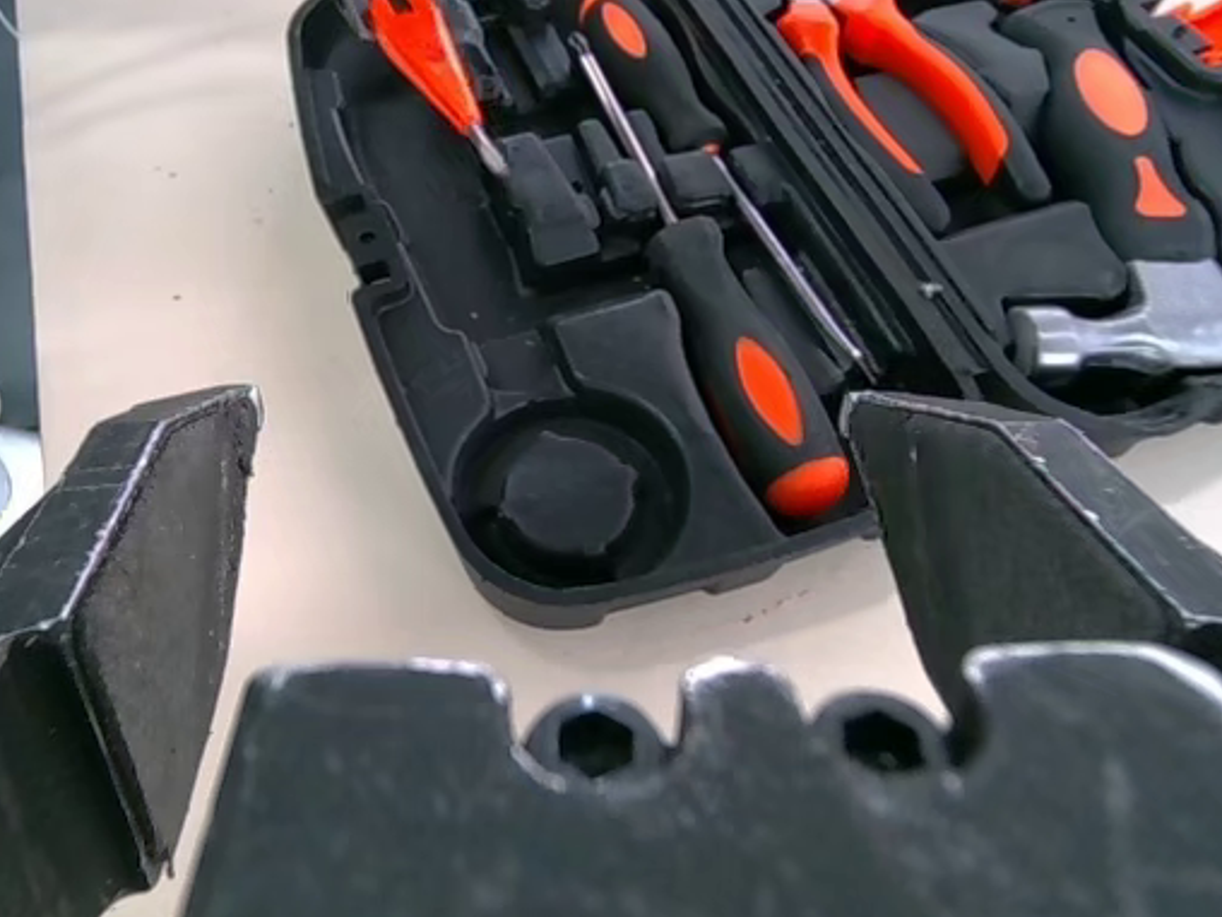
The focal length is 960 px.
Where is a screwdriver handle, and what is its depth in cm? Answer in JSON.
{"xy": [1105, 135], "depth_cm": 28.7}
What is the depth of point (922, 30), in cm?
32.3
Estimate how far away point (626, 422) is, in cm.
25.0
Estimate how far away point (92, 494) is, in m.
0.068
